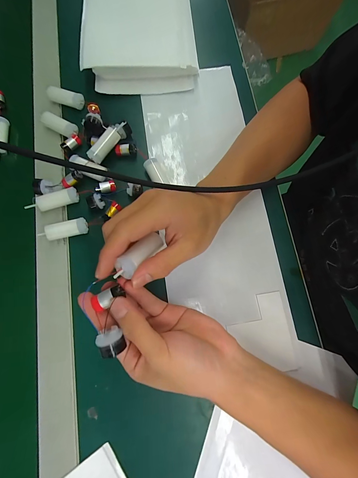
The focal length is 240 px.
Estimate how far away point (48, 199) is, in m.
0.302
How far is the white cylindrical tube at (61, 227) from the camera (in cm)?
30.3
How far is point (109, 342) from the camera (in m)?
0.184
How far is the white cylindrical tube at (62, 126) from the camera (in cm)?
34.0
